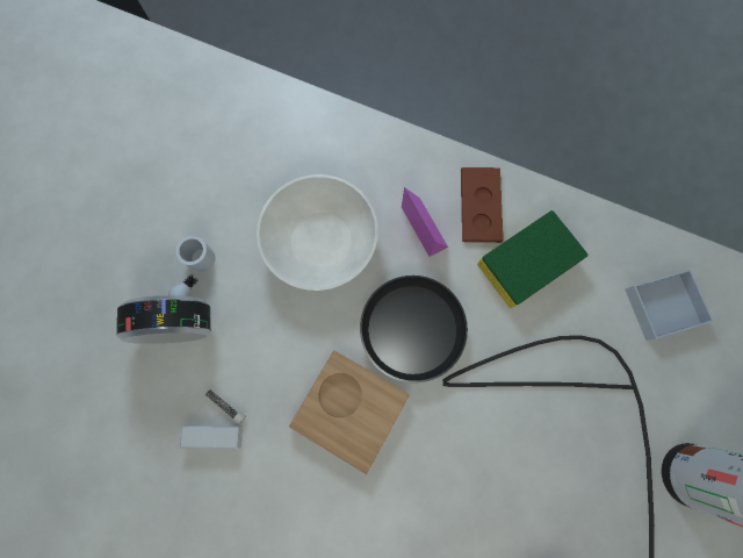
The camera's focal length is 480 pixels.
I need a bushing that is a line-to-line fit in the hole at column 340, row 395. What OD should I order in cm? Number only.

4.4

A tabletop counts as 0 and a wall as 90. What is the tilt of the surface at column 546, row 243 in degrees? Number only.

0

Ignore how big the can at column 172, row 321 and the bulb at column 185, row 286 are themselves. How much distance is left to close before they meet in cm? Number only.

0.6

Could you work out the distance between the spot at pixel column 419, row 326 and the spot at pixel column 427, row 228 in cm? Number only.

10.5

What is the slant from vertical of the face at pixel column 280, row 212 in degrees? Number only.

34

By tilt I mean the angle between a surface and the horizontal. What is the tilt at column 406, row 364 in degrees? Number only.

0

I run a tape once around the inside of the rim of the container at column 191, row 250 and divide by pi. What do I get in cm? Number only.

2.5

